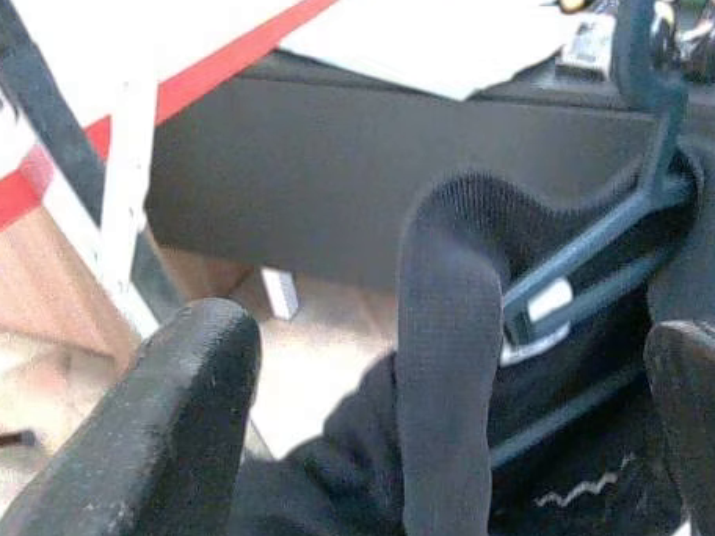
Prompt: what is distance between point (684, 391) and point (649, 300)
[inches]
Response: 3.7 inches

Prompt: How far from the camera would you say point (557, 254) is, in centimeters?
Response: 15.8 centimeters

